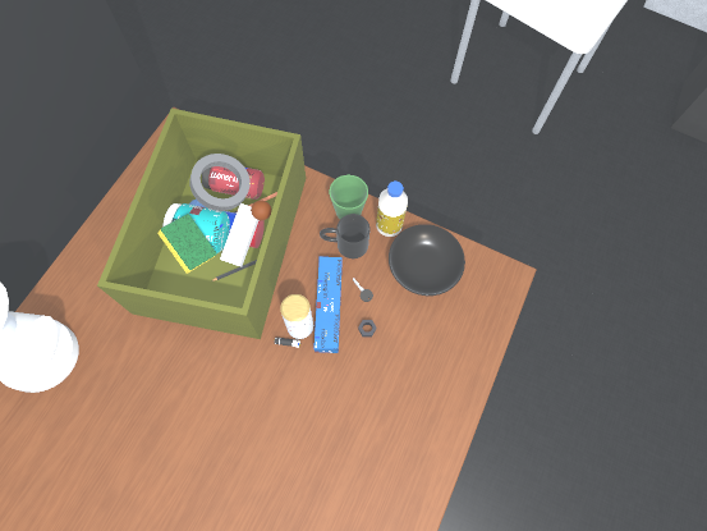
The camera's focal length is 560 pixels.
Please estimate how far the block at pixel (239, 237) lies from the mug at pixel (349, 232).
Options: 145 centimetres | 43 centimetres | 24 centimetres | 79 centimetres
24 centimetres
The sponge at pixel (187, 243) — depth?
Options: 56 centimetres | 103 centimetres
103 centimetres
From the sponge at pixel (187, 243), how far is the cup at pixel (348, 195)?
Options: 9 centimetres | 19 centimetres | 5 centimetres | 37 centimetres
37 centimetres
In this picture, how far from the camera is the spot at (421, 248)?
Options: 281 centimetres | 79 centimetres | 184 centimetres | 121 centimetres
121 centimetres
